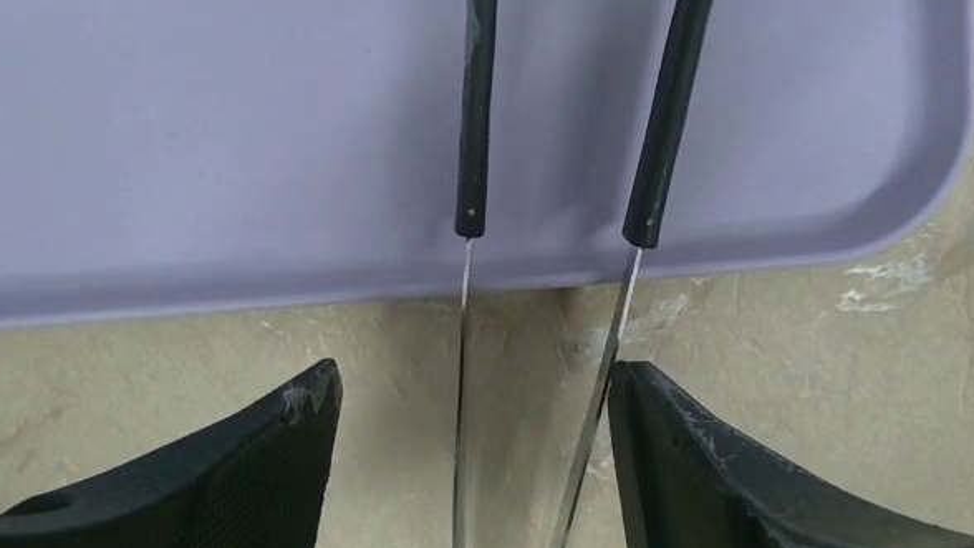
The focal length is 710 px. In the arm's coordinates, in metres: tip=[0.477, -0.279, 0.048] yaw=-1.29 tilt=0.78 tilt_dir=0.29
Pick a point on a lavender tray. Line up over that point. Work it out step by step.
Lavender tray: pixel (138, 40)
Spot straight below the gripper: (496, 356)
Error right in the picture ≈ -0.083 m
Error up in the picture ≈ 0.074 m
Picture right, in the arm's axes = (cos(yaw), sin(yaw)) = (cos(-1.29), sin(-1.29)) = (0.277, -0.961)
Picture up, in the arm's axes = (-sin(yaw), cos(yaw)) = (0.961, 0.277)
Move = error right × picture right + error up × picture up = -0.083 × (0.277, -0.961) + 0.074 × (0.961, 0.277) = (0.048, 0.100) m
New position = tip + move = (0.477, -0.279) + (0.048, 0.100) = (0.525, -0.179) m
Distance to move = √(0.048² + 0.100²) = 0.111 m
Lined up before the move (within 0.02 m)? 0.111 ≥ 0.02, so no
